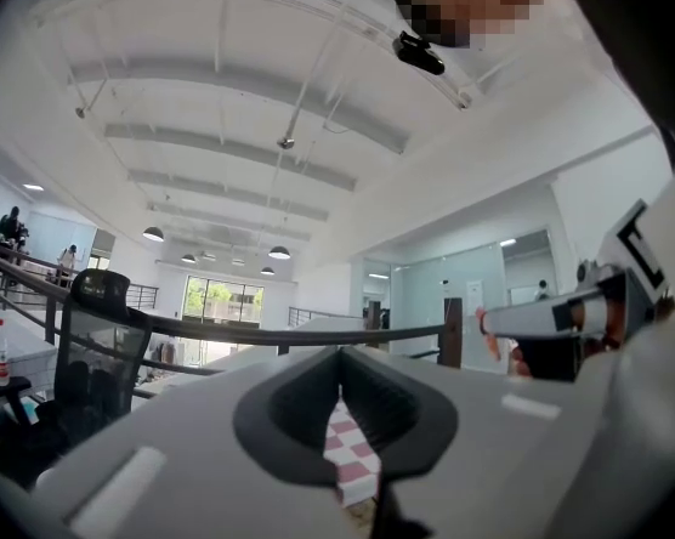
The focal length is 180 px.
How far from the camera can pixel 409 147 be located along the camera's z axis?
2417 millimetres

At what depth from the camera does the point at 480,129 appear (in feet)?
4.957

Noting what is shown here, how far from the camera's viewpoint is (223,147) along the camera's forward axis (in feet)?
8.381

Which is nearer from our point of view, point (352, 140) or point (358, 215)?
point (352, 140)

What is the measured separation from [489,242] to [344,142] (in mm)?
3259

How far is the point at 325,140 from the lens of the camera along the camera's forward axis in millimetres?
2610

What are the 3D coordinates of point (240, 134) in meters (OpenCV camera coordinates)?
(-1.647, -2.285, 2.418)

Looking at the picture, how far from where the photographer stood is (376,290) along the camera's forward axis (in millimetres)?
4854

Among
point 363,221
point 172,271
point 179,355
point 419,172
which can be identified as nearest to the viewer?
point 419,172

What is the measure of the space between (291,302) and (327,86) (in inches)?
222.18

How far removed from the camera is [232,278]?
5444 millimetres

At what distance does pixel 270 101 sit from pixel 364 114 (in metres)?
1.301

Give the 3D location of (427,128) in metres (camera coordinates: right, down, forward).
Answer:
(1.369, -2.092, 2.125)

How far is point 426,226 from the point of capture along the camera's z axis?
228.3 cm

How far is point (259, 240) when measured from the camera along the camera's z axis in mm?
5514

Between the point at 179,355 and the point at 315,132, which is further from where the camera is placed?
the point at 179,355

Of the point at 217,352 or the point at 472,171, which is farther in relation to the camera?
the point at 217,352

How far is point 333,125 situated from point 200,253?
575.6 centimetres

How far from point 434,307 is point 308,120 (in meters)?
4.363

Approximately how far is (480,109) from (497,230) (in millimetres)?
1884

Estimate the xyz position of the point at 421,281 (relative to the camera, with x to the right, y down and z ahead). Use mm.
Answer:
(2052, 298, 4247)

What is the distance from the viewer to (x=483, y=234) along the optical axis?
2.710 metres

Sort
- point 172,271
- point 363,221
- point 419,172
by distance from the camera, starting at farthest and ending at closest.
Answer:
1. point 172,271
2. point 363,221
3. point 419,172
